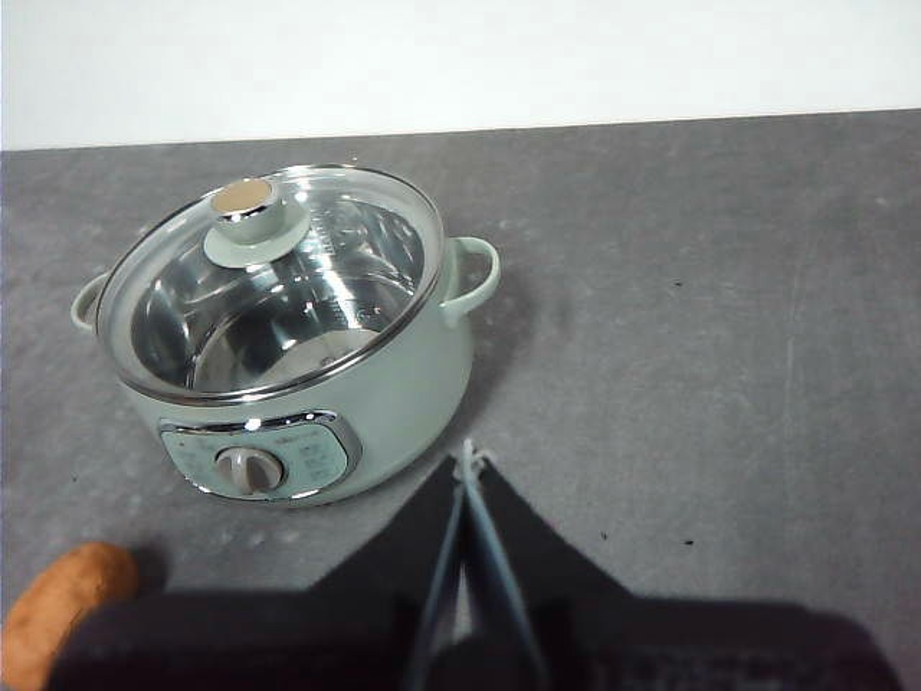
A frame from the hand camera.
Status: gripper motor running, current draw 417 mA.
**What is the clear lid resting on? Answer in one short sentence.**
The clear lid is resting on top of the pale green pot.

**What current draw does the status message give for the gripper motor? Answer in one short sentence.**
The gripper motor is drawing 417 mA.

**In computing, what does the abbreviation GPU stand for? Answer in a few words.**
Graphics processing unit

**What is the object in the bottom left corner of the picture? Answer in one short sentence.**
It is a rounded, orange-brown object that looks like a sweet potato.

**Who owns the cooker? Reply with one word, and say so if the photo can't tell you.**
Unknown

**The pot at (288, 396) less wide than 40 centimeters? Return JSON.**
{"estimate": true}

